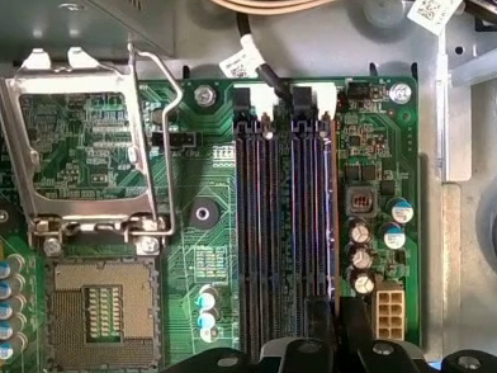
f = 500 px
(1) Which side edge of the image is the chip socket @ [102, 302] not close to, left or right?
Options: right | left
Solution: right
(2) After spinning the image a full circle, would the chip socket lie right or left of centre?
Options: right | left
Solution: left
